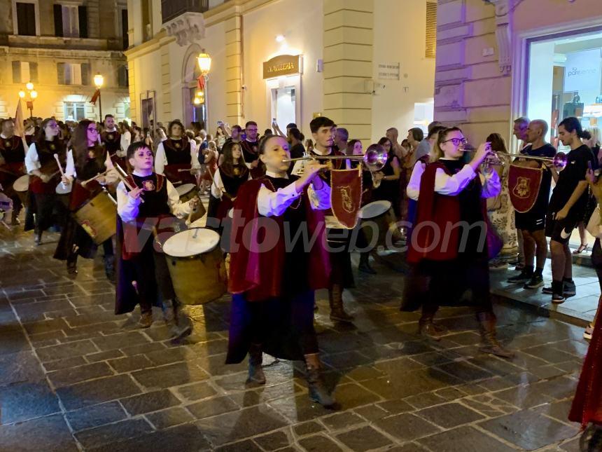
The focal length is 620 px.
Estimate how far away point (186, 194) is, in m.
7.043
